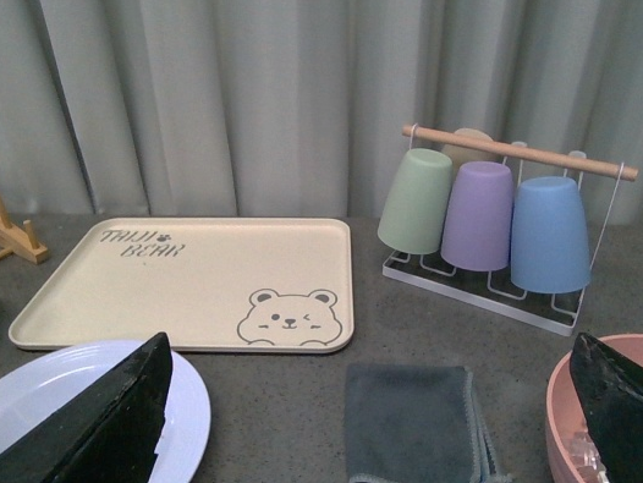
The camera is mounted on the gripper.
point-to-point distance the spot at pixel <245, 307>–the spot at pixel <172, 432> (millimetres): 197
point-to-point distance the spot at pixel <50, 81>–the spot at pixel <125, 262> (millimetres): 280
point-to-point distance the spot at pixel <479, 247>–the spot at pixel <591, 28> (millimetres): 344
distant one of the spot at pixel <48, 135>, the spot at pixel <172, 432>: spot at pixel <48, 135>
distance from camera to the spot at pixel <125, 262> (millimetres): 673
